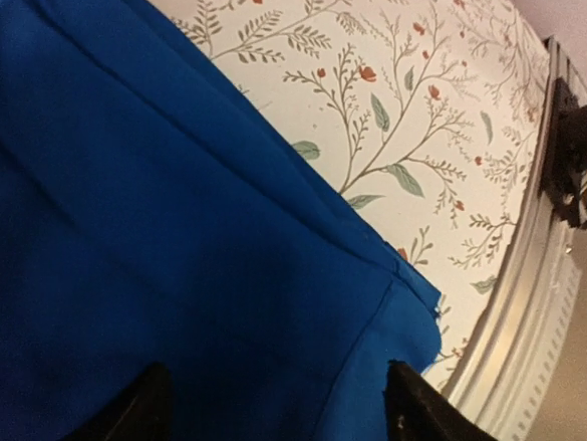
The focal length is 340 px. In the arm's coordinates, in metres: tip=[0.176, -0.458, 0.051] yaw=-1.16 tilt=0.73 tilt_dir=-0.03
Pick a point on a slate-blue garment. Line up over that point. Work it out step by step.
Slate-blue garment: at (143, 224)
Going straight down, the gripper lands at: (241, 352)
Gap right in the picture ≈ -0.041 m
Gap up in the picture ≈ 0.052 m
Picture right, in the arm's axes = (cos(yaw), sin(yaw)) = (cos(-1.16), sin(-1.16)) = (0.399, -0.917)
Picture up, in the arm's axes = (-sin(yaw), cos(yaw)) = (0.917, 0.399)
Move = gap right · picture right + gap up · picture up = -0.041 · (0.399, -0.917) + 0.052 · (0.917, 0.399) = (0.031, 0.058) m
Goal = tip + move = (0.176, -0.458) + (0.031, 0.058) = (0.207, -0.400) m
Length of the move = √(0.031² + 0.058²) = 0.066 m
Already lined up (within 0.02 m)? 0.066 ≥ 0.02, so no
